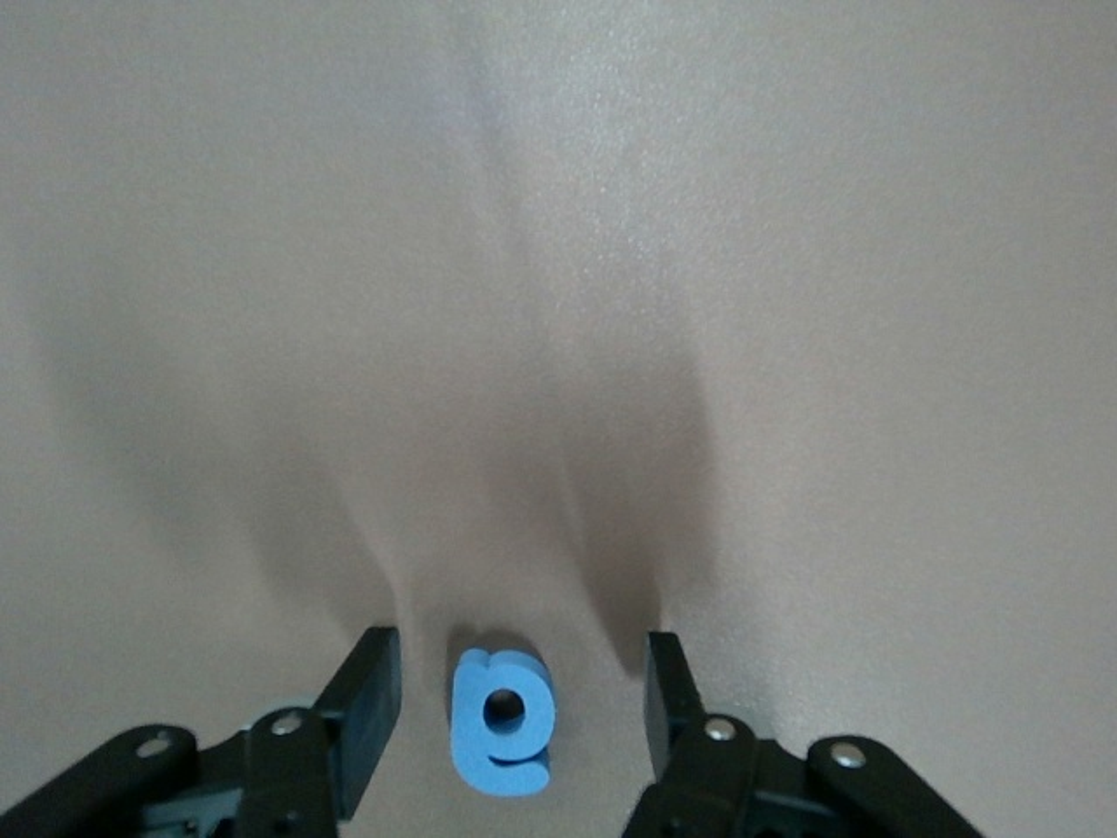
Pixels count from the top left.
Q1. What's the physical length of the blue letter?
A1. Roughly 1.4 inches.

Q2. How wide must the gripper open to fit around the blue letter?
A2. Roughly 0.9 inches.

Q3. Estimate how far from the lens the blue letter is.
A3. Roughly 6.2 inches.

